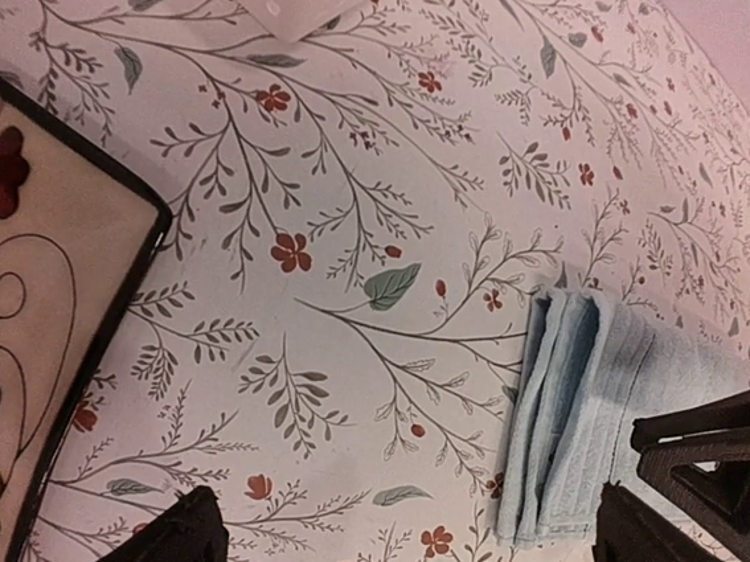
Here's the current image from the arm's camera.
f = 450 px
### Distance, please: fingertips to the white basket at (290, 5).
About 22.2 centimetres

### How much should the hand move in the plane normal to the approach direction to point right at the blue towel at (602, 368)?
Right 11.4 centimetres, down 6.1 centimetres

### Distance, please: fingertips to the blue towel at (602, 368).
About 19.2 centimetres

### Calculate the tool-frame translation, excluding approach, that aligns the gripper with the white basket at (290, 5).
Left 6.0 centimetres, up 13.3 centimetres

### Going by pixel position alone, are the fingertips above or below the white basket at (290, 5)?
Below

